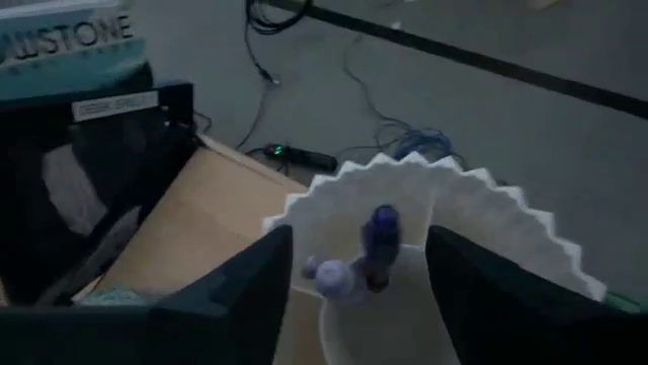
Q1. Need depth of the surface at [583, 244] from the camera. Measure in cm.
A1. 103.8 centimetres

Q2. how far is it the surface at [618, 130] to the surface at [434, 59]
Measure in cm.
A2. 71.2 centimetres

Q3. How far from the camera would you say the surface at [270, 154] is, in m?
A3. 1.238 metres

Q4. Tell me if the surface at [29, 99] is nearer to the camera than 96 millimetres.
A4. nope

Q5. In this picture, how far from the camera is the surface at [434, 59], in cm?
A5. 136.6 centimetres

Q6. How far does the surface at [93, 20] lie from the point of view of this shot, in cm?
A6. 21.7 centimetres

